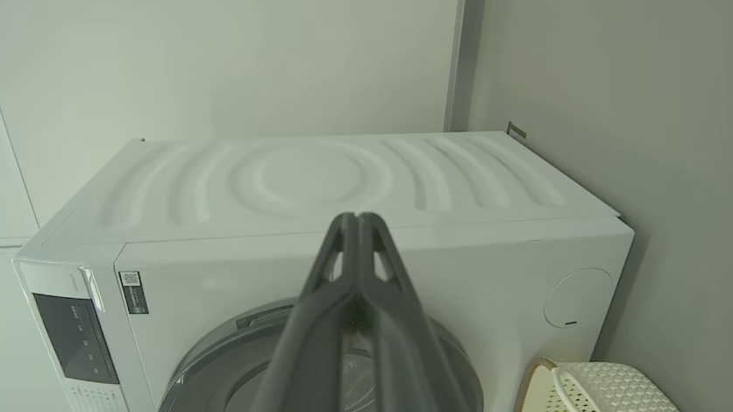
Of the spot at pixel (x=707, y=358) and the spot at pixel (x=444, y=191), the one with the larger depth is the spot at pixel (x=444, y=191).
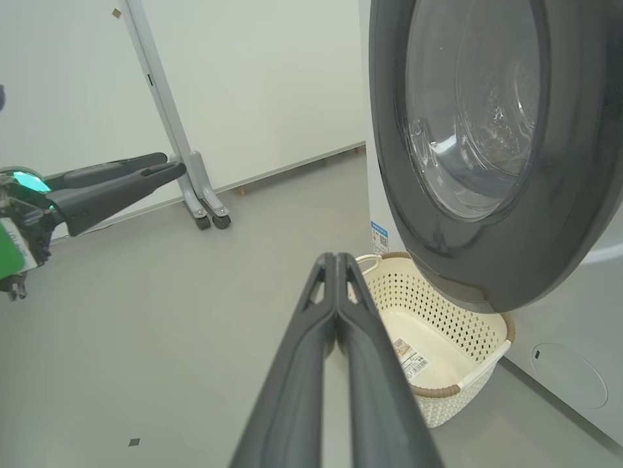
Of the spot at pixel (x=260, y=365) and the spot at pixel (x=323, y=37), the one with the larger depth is the spot at pixel (x=323, y=37).
